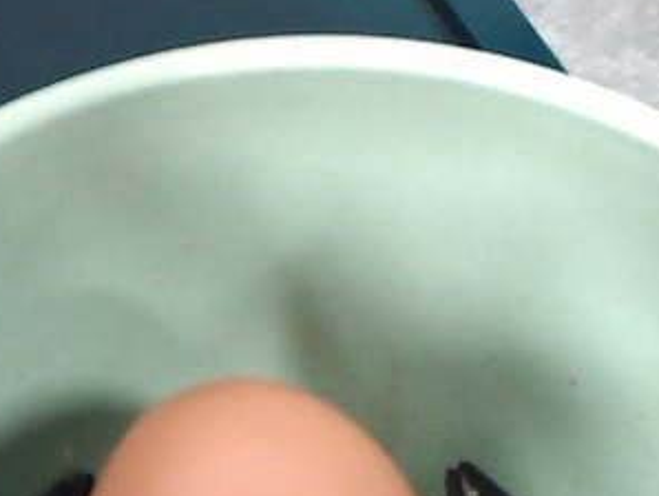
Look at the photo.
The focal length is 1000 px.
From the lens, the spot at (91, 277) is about 11 cm away.
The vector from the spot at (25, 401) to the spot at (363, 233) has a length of 5 cm.
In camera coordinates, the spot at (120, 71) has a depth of 10 cm.
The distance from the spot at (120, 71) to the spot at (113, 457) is 4 cm.
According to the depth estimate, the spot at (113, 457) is 11 cm from the camera.
